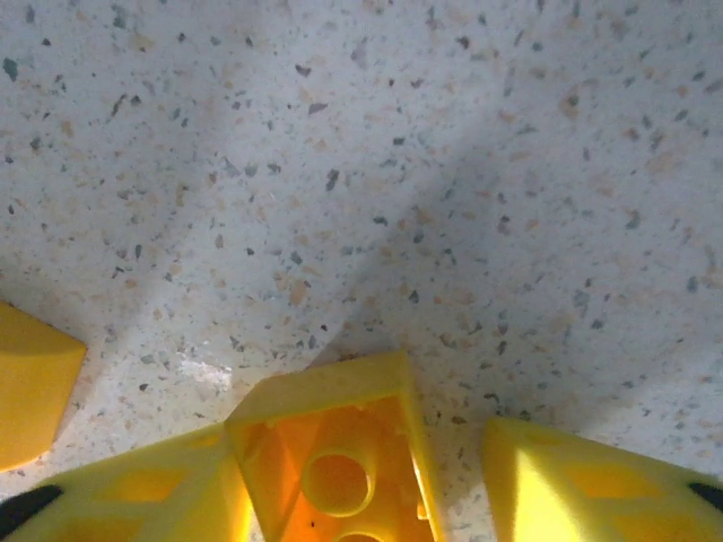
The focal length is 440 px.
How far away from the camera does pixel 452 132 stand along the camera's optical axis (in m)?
0.085

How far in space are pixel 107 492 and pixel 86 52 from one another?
0.085 metres

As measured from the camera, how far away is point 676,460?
0.091 meters

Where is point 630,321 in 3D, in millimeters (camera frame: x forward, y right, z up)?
(87, 53, -9)

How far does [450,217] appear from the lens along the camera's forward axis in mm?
88

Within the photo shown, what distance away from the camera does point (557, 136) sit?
8.3cm

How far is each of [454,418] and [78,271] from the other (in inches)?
3.54

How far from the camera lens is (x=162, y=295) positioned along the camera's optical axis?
0.321ft

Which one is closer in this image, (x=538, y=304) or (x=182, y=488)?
(x=182, y=488)

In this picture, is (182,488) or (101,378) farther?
(101,378)

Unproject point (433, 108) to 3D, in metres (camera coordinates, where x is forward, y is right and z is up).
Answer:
(0.085, 0.013, 0.032)

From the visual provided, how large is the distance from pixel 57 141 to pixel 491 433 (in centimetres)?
11.0

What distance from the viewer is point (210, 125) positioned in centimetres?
9.0

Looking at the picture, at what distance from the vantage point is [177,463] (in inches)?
2.80

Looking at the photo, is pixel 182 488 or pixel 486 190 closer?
pixel 182 488

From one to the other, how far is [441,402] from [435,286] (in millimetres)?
25

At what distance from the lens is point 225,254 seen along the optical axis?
95 millimetres
